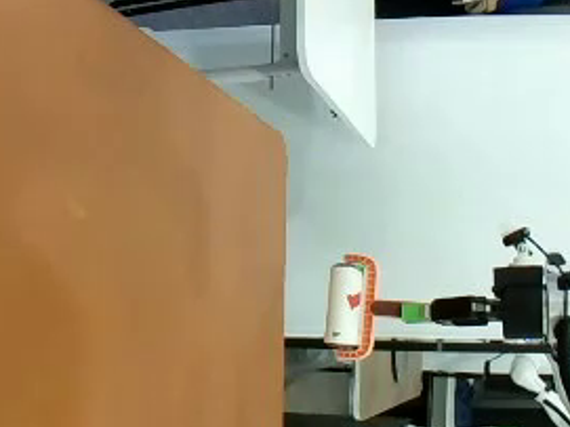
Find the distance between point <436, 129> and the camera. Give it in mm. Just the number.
1900

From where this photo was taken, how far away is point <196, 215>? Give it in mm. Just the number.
905

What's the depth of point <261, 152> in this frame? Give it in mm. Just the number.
1127

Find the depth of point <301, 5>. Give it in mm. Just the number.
1266

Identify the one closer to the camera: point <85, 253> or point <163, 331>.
point <85, 253>

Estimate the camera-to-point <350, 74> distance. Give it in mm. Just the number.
1533

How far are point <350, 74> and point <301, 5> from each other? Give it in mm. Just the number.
295

